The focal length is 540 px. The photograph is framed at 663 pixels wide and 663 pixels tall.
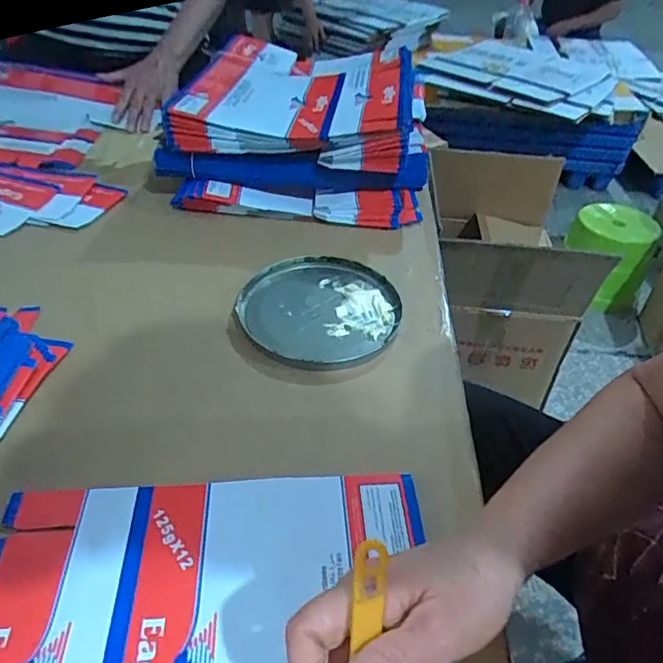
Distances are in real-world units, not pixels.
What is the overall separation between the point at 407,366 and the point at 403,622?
300 mm

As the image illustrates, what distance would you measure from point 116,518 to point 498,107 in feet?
7.666

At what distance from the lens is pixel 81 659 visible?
317 millimetres

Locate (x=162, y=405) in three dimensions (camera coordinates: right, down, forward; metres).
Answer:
(-0.144, 0.063, 0.459)

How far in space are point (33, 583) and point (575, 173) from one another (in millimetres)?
2551

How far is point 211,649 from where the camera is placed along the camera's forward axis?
324 millimetres

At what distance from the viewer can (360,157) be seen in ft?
2.152

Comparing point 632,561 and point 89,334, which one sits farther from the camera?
point 89,334

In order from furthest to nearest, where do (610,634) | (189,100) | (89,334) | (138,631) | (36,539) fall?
1. (89,334)
2. (189,100)
3. (610,634)
4. (36,539)
5. (138,631)

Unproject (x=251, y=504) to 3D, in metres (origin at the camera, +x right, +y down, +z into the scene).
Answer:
(-0.057, 0.124, 0.388)

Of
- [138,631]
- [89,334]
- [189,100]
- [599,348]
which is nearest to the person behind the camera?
[138,631]

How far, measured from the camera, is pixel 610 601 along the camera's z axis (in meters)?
0.426

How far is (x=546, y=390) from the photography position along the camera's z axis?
1268mm

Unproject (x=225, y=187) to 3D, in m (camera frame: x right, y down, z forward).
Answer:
(-0.138, -0.187, 0.701)

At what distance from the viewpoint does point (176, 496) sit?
395 millimetres

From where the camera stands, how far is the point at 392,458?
1.438ft

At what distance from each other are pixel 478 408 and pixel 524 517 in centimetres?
22.8

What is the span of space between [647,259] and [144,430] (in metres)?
1.795

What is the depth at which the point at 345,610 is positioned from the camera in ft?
0.786

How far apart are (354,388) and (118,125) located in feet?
2.045

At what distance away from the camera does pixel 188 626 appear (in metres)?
0.333

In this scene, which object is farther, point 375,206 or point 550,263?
point 550,263

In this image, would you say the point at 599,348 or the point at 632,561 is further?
the point at 599,348
